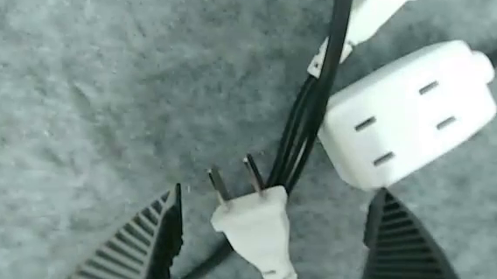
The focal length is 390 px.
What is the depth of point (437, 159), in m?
0.14
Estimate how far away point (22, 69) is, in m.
0.14
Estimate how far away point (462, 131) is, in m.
0.12
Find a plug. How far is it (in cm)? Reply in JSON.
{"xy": [253, 220], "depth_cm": 12.3}
